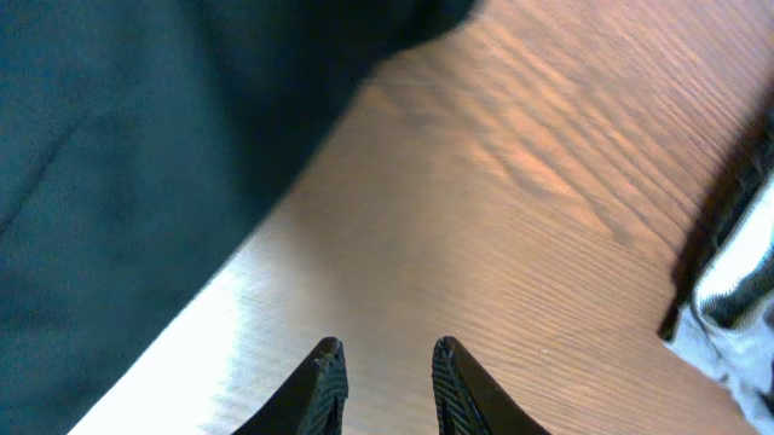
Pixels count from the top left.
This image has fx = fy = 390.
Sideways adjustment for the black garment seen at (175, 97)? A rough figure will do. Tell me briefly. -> I'd say 3 inches to the left.
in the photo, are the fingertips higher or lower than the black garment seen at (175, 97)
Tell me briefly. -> In the photo, the fingertips appear lower than the black garment seen at (175, 97).
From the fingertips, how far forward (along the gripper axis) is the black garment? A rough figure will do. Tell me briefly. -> Close to 3 inches.
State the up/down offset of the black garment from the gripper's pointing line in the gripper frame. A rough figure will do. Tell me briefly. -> 2 inches up.
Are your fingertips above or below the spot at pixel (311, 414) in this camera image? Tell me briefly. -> In the camera image, the fingertips are above the spot at pixel (311, 414).
